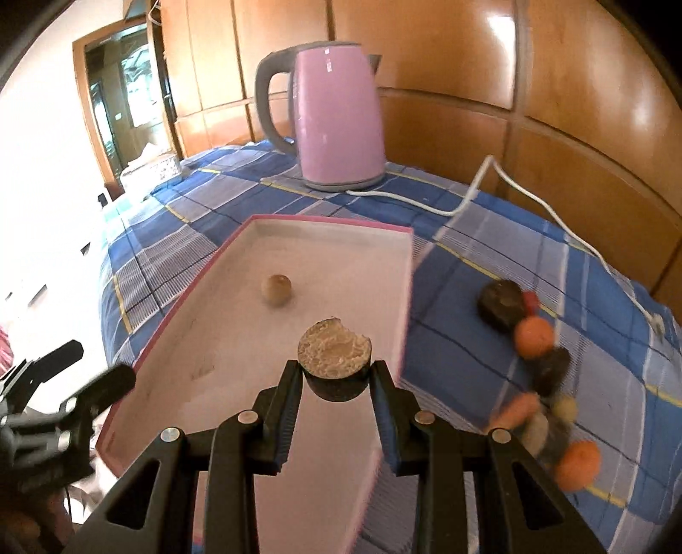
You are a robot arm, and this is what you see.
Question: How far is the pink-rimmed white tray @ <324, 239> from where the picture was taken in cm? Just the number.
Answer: 29.0

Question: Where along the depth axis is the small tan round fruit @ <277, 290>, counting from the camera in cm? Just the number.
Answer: 22.2

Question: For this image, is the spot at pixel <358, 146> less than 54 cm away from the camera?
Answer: Yes

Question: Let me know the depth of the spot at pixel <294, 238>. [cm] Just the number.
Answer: 30.0

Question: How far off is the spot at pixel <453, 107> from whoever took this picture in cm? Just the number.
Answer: 33.7

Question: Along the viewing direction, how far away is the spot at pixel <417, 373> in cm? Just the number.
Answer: 18.6

